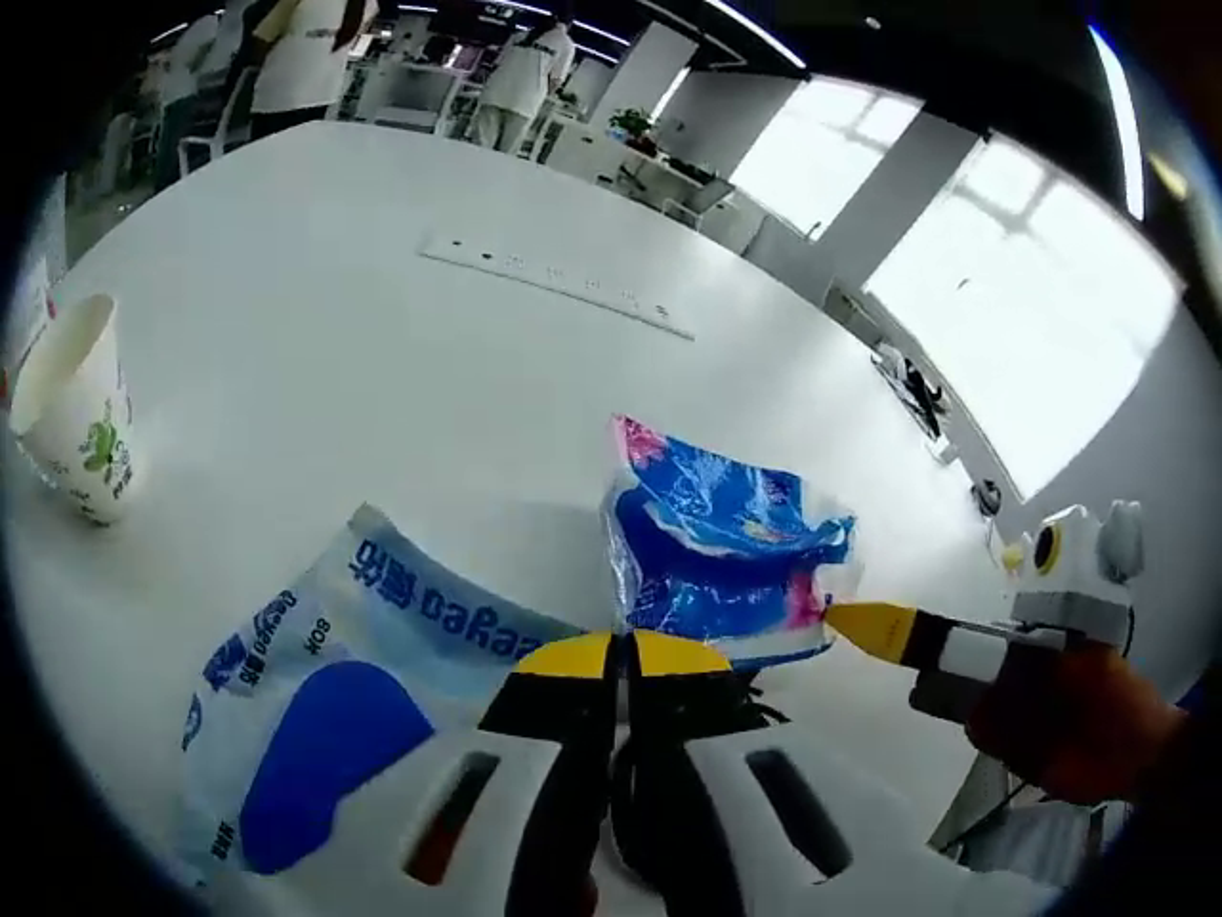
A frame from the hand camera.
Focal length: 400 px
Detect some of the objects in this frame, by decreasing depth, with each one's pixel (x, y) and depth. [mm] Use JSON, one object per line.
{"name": "white chair", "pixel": [694, 207], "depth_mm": 2609}
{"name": "green potted plant", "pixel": [636, 125], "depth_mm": 2512}
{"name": "white power strip", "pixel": [461, 251], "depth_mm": 311}

